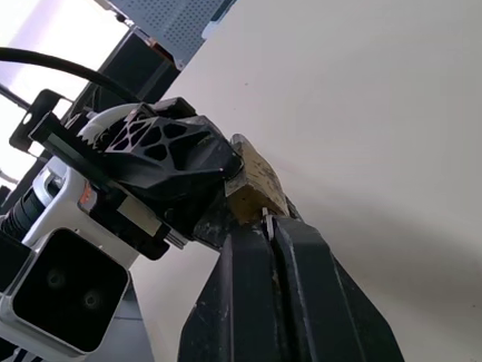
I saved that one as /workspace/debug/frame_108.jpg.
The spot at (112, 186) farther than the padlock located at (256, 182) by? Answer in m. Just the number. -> 0.048
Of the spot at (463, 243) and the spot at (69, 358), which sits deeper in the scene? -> spot at (463, 243)
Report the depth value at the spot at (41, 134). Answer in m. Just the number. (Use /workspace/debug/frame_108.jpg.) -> 0.149
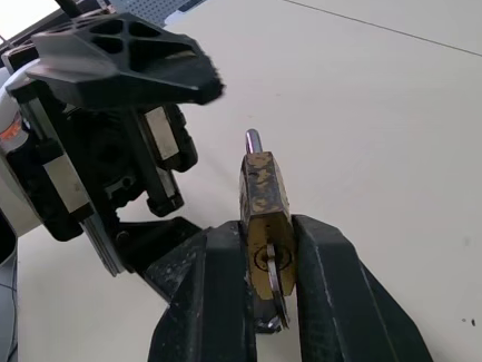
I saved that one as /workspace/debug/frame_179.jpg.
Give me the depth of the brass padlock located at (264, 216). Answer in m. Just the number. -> 0.092
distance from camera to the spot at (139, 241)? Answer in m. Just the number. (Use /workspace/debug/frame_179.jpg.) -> 0.164
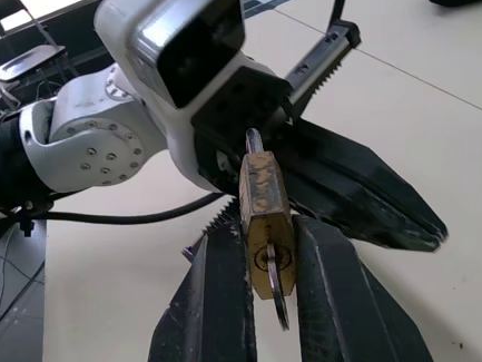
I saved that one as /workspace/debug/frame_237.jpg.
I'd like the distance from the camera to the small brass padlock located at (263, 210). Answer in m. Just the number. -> 0.092
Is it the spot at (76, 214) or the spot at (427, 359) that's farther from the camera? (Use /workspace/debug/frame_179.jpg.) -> spot at (76, 214)
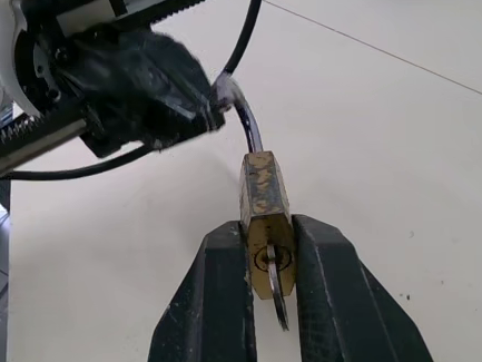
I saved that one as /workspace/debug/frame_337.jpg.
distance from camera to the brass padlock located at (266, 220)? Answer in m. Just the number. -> 0.091
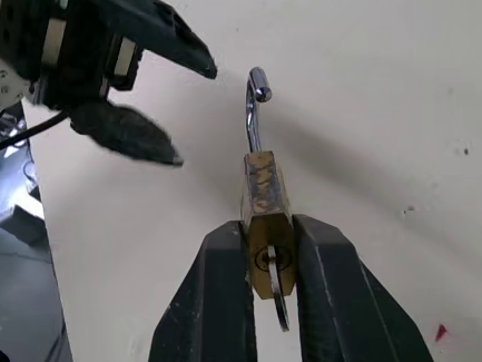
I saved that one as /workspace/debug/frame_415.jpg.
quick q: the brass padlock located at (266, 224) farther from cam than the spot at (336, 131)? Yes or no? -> no
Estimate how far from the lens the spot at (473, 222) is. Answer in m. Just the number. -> 0.173
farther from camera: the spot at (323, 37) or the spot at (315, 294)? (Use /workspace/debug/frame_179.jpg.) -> spot at (323, 37)
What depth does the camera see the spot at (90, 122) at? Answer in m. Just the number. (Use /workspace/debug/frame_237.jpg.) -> 0.224
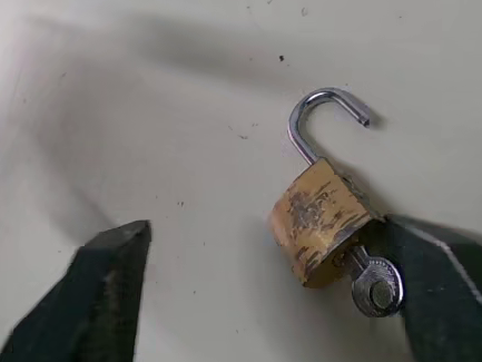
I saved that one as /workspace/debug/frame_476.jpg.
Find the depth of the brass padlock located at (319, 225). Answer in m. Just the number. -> 0.100
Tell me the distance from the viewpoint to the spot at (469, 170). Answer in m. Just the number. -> 0.095
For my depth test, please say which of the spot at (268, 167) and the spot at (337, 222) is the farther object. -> spot at (268, 167)
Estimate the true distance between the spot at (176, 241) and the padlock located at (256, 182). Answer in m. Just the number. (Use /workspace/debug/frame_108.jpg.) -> 0.084
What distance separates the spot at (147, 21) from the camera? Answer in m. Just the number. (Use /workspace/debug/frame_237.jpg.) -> 0.136
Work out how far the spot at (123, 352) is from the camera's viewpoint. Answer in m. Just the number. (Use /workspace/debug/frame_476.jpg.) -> 0.078
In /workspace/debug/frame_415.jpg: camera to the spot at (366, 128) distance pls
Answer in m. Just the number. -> 0.231
